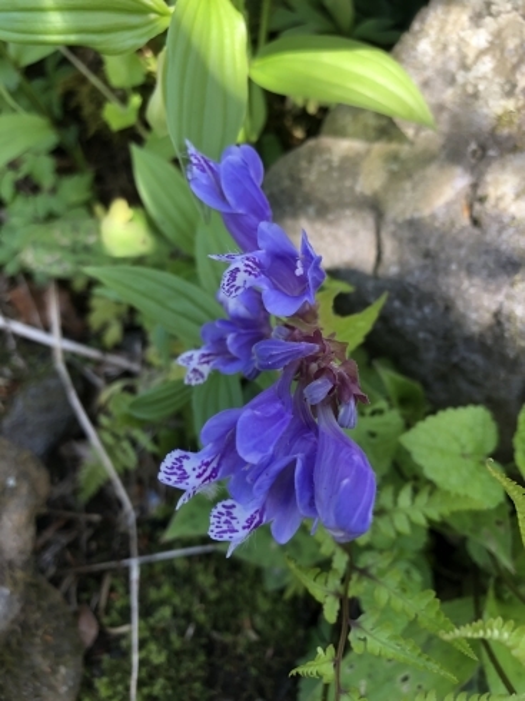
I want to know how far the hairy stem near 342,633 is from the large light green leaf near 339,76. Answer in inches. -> approx 7.7in
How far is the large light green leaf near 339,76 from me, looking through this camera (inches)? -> Looks like 15.5in.
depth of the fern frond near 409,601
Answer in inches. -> Somewhere near 13.4in.
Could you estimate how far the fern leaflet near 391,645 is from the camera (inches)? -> The fern leaflet near 391,645 sits about 12.8in away.
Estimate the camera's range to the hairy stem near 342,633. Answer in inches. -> Around 13.3in.
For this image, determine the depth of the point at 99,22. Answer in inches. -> 14.2in from the camera.
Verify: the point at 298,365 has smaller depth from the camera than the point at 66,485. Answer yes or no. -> Yes.
